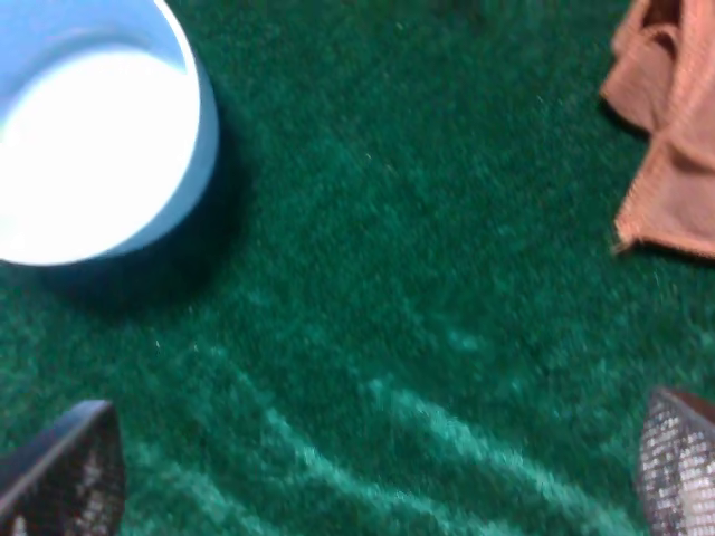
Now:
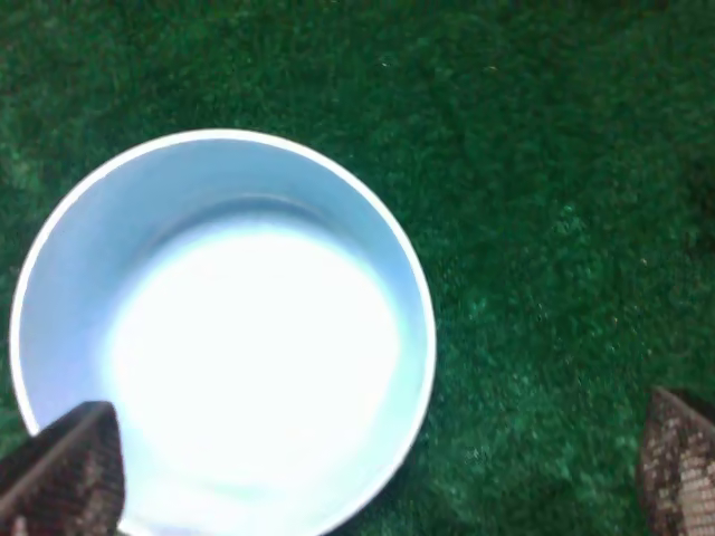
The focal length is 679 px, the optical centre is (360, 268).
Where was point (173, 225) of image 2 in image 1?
[25, 72]
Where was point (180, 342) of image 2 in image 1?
[48, 164]
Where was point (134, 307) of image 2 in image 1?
[7, 143]
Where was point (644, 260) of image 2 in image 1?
[402, 29]
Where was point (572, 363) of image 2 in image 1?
[362, 122]
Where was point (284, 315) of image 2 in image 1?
[125, 127]
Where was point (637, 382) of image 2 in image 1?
[416, 127]
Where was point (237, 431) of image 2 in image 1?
[104, 224]
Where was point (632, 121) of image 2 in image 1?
out of view
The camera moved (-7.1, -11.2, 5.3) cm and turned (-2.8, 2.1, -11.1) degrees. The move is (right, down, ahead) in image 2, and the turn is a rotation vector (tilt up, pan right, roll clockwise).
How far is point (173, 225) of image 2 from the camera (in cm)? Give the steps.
Match in image 1: (25, 72)
Lens distortion: small
Without the rotation = (25, 72) rotated by (2.8, -2.1, 11.1) degrees = (36, -34)
Shift in y = -34 - 225 = -259 px
Pixels from centre = -34 - 268 = -302 px
Depth = (focal length * move down - pixels from centre * move ahead) / shift = (679 * (-11.2) - (-302) * 5.3) / (-259) = (-7604.8 - (-1600.6)) / (-259) = -6004.2 / (-259) = 23.2 cm
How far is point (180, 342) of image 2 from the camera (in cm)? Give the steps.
Match in image 1: (48, 164)
Lens distortion: small
Without the rotation = (48, 164) rotated by (2.8, -2.1, 11.1) degrees = (44, 65)
Shift in y = 65 - 342 = -277 px
Pixels from centre = 65 - 268 = -203 px
Depth = (focal length * move down - pixels from centre * move ahead) / shift = (679 * (-11.2) - (-203) * 5.3) / (-277) = (-7604.8 - (-1075.9)) / (-277) = -6528.9 / (-277) = 23.6 cm
